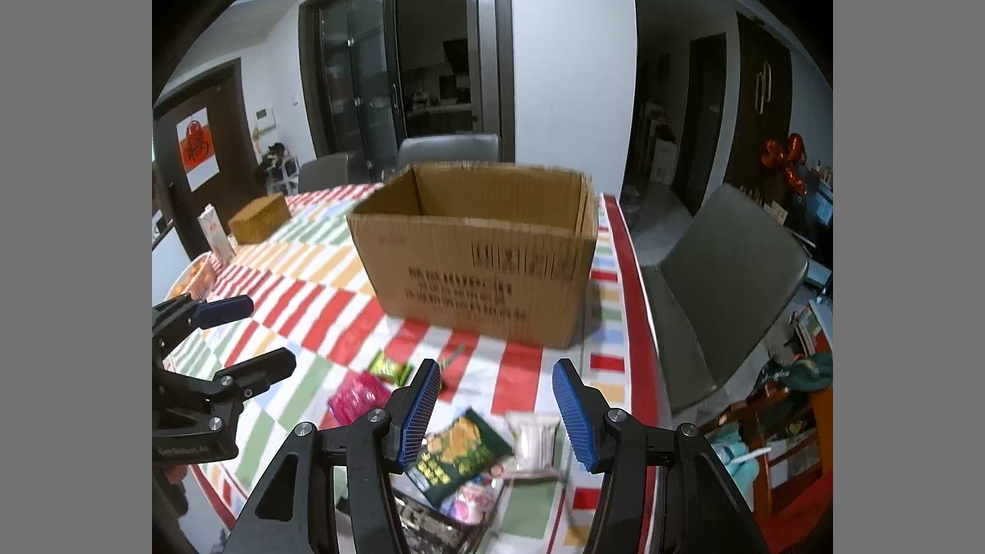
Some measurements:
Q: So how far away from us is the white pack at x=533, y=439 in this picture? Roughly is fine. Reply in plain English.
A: The white pack at x=533, y=439 sits about 7 inches away.
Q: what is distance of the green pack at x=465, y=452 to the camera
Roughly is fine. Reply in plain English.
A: Maybe 7 inches.
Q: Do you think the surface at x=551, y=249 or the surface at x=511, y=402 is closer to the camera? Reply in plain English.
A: The closer one is the surface at x=551, y=249.
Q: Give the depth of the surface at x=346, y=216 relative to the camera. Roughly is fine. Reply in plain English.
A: Maybe 9 inches.
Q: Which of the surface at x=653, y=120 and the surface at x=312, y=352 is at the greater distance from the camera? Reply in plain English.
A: Looks like the surface at x=653, y=120.
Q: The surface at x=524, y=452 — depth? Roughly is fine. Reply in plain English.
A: About 7 inches.
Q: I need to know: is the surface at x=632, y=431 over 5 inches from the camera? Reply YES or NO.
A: NO
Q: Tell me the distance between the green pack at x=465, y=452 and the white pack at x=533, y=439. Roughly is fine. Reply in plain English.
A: I get 2 inches.
